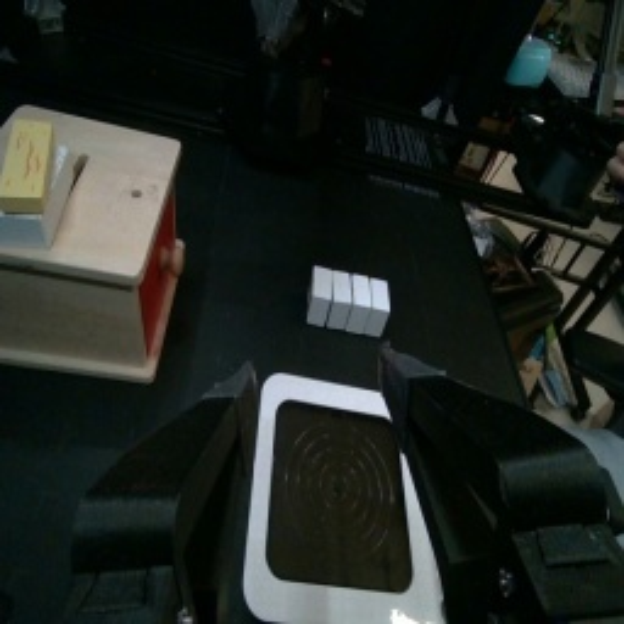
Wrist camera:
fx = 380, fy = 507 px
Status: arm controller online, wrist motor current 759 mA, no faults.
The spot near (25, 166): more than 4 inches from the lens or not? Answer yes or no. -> Yes
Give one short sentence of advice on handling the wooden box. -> Keep it level so the things resting on top don't slide off.
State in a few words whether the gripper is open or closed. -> It is open.
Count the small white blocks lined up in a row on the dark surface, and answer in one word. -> Four
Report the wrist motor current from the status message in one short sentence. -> The wrist motor current is 759 mA.
